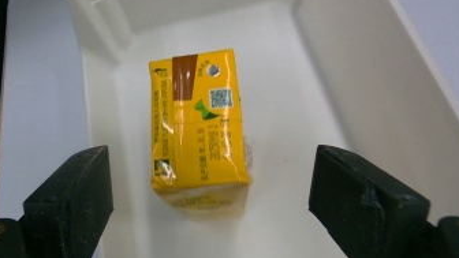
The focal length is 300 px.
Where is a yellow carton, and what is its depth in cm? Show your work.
Position in the image: (200, 179)
Opposite edges: (152, 142), (242, 131)
Size in pixels = sqrt((242 - 152)^2 + (142 - 131)^2) = 91 px
True size ≈ 3.7 cm
Depth = focal length * true size / size in pixels = 300 * 3.7 / 91 = 12.2 cm
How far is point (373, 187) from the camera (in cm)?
7.3
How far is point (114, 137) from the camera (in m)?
0.238
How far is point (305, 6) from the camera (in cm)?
25.3
